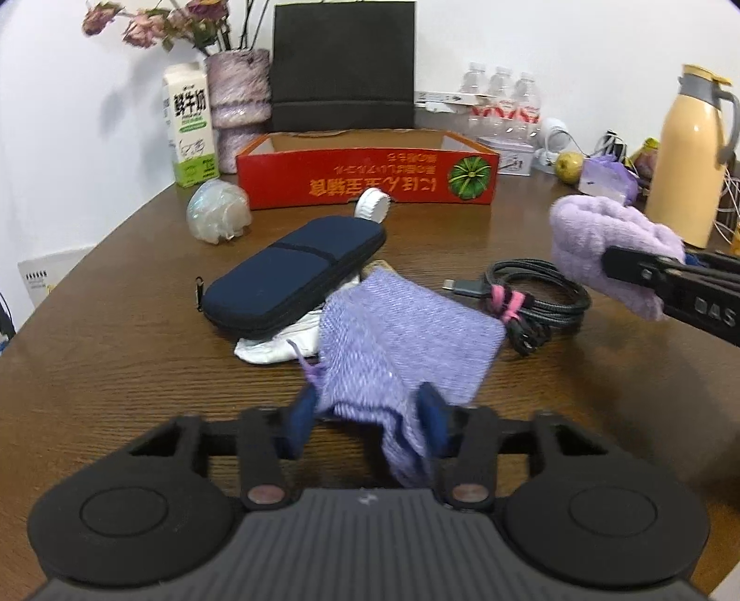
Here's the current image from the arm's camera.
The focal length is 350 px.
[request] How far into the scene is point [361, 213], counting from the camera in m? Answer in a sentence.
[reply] The camera is 0.336m from point [361, 213].
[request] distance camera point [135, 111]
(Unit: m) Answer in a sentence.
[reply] I'd say 0.574m.
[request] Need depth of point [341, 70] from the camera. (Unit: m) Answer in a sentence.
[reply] That's 0.512m.
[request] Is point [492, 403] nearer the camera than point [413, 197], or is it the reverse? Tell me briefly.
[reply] Closer: point [492, 403]
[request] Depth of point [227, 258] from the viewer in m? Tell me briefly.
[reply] 0.300m, roughly.
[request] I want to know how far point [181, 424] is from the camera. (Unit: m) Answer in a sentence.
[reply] That's 0.083m.
